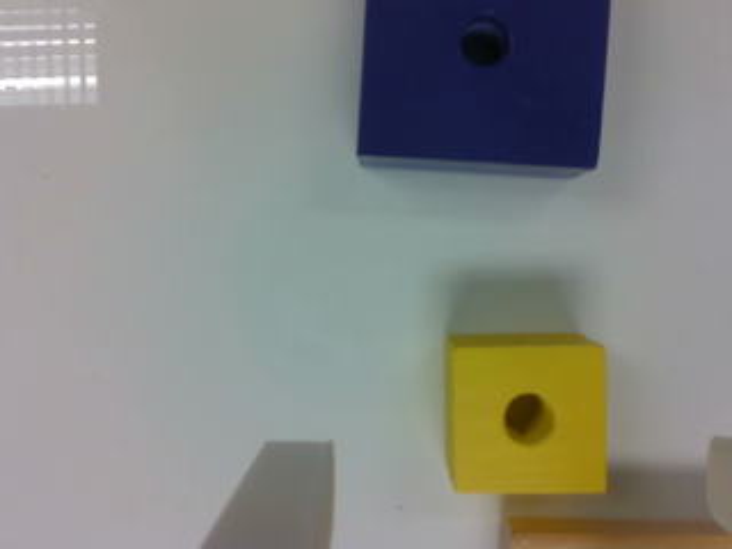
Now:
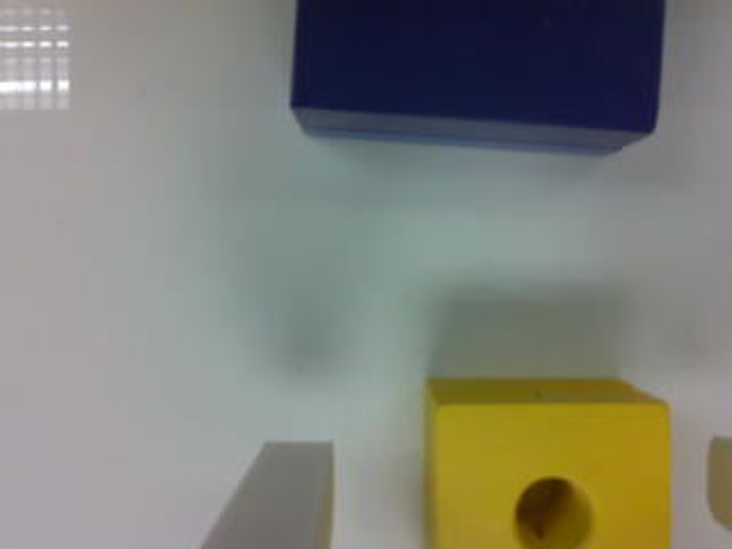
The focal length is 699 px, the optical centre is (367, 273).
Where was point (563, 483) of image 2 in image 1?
[536, 398]
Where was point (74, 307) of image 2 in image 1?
[206, 287]
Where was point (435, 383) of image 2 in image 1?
[452, 336]
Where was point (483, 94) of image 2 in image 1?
[483, 145]
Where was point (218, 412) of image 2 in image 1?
[304, 358]
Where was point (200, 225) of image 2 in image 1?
[290, 230]
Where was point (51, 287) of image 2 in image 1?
[190, 273]
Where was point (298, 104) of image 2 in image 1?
[362, 152]
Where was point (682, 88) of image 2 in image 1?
[622, 131]
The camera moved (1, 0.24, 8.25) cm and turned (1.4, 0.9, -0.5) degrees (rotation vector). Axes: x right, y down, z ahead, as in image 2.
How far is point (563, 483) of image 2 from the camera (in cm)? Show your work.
Same point in image 1: (536, 398)
Lens distortion: small
Corrected for the turn = (536, 398) rotated by (-1.4, -0.9, 0.5) degrees = (524, 417)
Parallax in y = 417 - 483 = -66 px
Pixels from centre = 417 - 273 = 144 px
Depth = (focal length * move down - pixels from centre * move ahead) / parallax = (699 * 0.24 - 144 * 8.25) / (-66) = (167.76 - 1188) / (-66) = -1020.24 / (-66) = 15.5 cm
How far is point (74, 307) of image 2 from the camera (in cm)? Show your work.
Same point in image 1: (206, 287)
Lens distortion: small
Corrected for the turn = (206, 287) rotated by (-1.4, -0.9, 0.5) degrees = (194, 303)
Parallax in x = 194 - 74 = 120 px
Pixels from centre = 194 - 367 = -173 px
Depth = (focal length * move right - pixels from centre * move ahead) / parallax = (699 * 1 - (-173) * 8.25) / 120 = (699 - (-1427.25)) / 120 = 2126.25 / 120 = 17.7 cm
